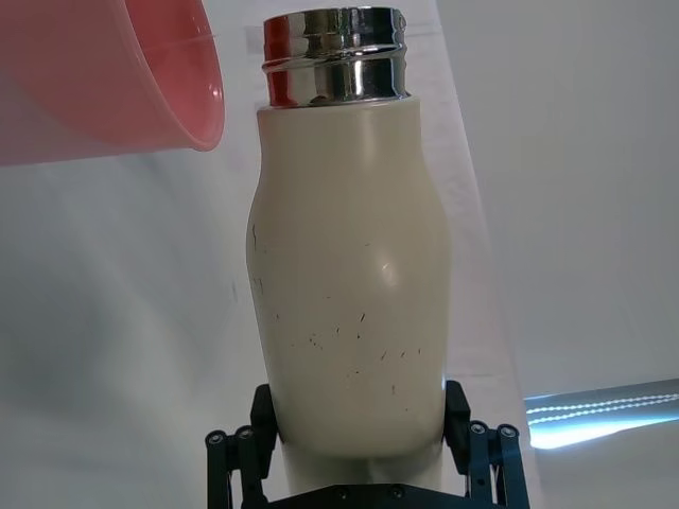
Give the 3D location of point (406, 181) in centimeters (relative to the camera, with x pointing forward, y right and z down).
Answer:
(11.5, 1.8, -2.2)

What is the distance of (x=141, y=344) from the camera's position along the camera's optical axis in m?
0.225

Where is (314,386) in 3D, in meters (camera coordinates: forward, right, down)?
(0.134, -0.009, 0.040)

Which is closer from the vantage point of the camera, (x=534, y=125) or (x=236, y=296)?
(x=236, y=296)

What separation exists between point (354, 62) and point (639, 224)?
81.3 centimetres

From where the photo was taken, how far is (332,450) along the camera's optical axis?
0.142m

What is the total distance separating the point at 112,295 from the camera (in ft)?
0.676

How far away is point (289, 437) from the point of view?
0.148 m

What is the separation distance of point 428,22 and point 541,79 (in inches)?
8.62

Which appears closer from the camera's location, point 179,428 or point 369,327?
point 369,327

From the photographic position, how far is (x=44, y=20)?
0.286 ft

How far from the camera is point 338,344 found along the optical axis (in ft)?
0.407

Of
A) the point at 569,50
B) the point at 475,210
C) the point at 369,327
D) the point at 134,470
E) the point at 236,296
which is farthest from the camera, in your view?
the point at 569,50

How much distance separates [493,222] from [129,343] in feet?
2.106

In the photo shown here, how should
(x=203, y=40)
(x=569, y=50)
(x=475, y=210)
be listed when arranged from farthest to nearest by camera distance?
(x=569, y=50)
(x=475, y=210)
(x=203, y=40)

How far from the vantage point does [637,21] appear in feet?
2.274

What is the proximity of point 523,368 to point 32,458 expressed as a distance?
757 millimetres

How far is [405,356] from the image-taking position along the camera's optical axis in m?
0.128

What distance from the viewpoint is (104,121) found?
0.105 metres

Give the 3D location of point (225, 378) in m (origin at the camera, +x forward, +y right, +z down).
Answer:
(0.337, -0.095, 0.094)

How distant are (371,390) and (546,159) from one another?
0.711 m

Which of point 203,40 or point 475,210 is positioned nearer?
point 203,40

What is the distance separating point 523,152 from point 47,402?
2.428 feet
